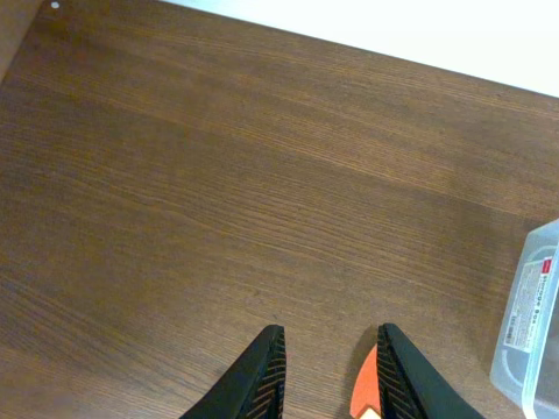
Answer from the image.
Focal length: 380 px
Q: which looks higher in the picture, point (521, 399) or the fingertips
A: the fingertips
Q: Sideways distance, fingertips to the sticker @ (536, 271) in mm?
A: 182mm to the right
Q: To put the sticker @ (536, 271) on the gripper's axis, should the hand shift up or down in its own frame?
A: down
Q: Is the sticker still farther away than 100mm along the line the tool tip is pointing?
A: yes
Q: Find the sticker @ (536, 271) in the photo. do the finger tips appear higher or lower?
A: lower
